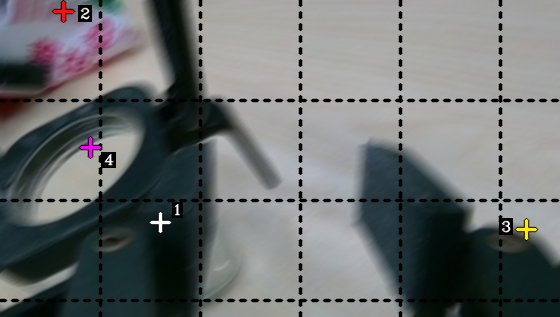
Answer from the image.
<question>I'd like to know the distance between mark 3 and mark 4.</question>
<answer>274 millimetres</answer>
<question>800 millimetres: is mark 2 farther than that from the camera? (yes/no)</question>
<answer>no</answer>
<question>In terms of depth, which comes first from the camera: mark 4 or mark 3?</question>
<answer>mark 3</answer>
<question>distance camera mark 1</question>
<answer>70 millimetres</answer>
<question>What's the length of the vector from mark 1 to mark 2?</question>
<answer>343 millimetres</answer>
